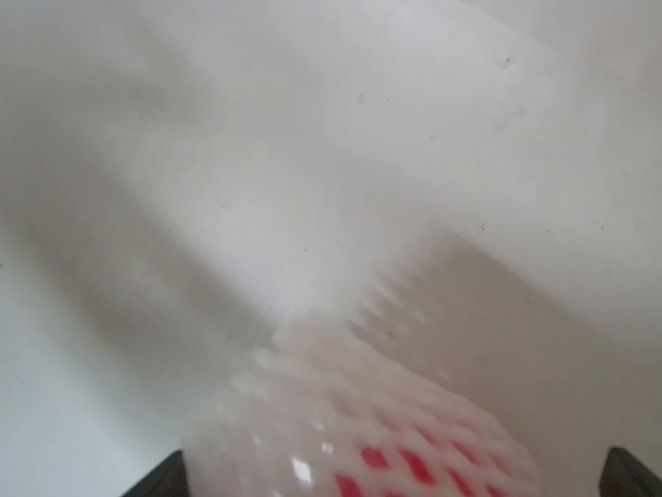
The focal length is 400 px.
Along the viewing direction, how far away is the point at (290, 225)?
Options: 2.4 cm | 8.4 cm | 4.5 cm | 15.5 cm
15.5 cm
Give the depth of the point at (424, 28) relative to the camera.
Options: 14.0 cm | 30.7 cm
14.0 cm
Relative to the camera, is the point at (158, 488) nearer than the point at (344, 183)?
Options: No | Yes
Yes
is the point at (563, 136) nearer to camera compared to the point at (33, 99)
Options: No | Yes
Yes
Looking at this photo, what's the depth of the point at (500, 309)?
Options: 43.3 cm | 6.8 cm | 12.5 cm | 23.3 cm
12.5 cm
